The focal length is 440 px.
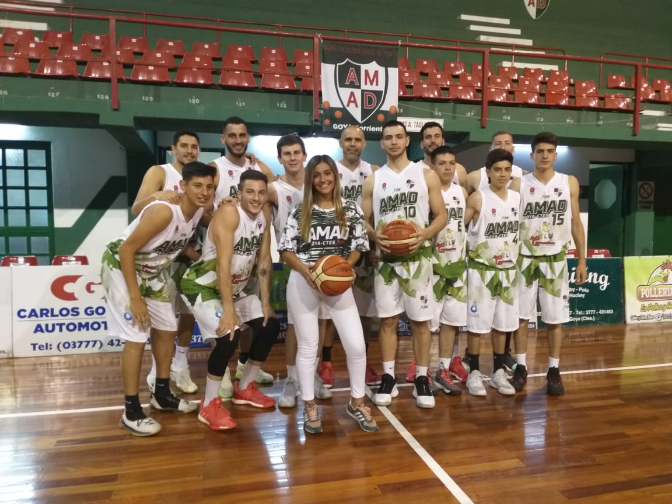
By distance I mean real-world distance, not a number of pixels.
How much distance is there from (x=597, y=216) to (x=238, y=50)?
8.17 metres

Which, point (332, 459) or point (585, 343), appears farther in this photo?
point (585, 343)

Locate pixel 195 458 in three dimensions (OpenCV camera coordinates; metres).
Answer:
(-0.76, 1.12, 2.39)

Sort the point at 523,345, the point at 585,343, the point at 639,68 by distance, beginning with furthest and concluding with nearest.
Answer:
1. the point at 639,68
2. the point at 585,343
3. the point at 523,345

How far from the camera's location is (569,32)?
32.7 ft

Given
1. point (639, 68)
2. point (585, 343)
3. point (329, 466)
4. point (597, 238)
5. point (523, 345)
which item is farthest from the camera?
point (597, 238)

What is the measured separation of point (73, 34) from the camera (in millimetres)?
7859

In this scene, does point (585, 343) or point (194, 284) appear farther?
point (585, 343)

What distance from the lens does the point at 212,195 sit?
2.63 meters

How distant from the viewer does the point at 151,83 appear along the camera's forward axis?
230 inches

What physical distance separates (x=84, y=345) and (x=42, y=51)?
4934 millimetres

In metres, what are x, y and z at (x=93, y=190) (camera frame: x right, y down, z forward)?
(-3.91, -0.99, 7.09)

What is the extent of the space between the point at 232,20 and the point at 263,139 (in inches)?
75.9

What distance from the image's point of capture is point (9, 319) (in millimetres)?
4254

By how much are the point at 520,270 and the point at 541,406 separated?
0.97 meters

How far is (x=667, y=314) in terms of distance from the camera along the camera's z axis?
5820 millimetres

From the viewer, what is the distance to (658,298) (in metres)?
5.79

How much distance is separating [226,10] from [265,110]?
389 cm

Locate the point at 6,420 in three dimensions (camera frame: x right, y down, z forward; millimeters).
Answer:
(-2152, 1104, 2869)

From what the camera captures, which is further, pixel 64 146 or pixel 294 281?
pixel 64 146

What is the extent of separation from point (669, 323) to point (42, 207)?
9.38 m

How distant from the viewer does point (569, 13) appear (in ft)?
32.7

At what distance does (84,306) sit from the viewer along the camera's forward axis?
438 centimetres
